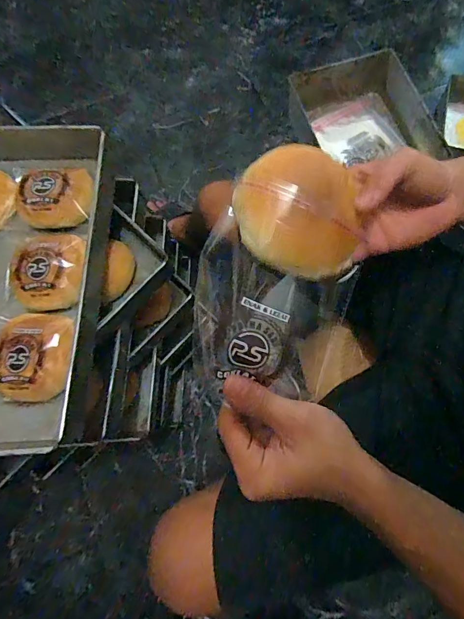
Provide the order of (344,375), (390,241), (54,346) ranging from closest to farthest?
1. (390,241)
2. (54,346)
3. (344,375)

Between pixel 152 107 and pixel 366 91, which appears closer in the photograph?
pixel 366 91

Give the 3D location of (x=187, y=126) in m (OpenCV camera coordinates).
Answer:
(-0.129, -0.578, 1.130)

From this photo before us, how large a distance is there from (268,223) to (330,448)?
0.555 ft

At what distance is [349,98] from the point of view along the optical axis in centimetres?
66.9

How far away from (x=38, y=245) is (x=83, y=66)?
1013 mm

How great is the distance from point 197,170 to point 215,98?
282mm

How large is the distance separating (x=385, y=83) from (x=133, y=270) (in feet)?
1.894

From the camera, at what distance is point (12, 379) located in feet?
1.506

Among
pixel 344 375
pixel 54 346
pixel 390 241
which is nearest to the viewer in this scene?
pixel 390 241

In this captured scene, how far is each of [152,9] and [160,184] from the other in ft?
2.201

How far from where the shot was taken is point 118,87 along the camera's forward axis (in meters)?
1.154

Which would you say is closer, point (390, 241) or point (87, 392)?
point (390, 241)

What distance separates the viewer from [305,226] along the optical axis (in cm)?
25.7

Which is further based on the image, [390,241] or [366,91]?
[366,91]

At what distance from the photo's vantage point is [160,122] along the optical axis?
1154 millimetres

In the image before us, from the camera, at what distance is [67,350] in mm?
464

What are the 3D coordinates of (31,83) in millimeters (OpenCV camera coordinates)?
(-629, -735, 1211)

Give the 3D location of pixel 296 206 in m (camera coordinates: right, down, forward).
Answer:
(0.047, -0.074, 0.251)

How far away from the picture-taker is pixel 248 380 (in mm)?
277

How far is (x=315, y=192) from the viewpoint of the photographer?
25.5 centimetres

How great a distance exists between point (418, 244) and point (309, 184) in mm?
133

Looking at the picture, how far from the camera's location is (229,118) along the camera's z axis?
111.4 cm
